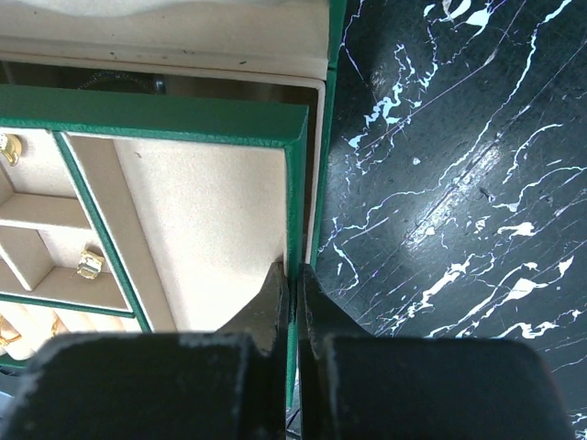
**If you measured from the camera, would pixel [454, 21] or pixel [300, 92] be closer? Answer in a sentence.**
Pixel [300, 92] is nearer.

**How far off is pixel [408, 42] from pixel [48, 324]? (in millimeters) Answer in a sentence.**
I'd say 231 millimetres.

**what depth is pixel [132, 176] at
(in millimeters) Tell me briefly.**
Approximately 125 millimetres.

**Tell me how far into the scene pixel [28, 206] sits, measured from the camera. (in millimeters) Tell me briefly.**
Around 138 millimetres.

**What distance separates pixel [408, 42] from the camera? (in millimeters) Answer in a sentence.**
That's 176 millimetres.

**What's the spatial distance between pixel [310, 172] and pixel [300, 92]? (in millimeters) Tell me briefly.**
34 millimetres or so.

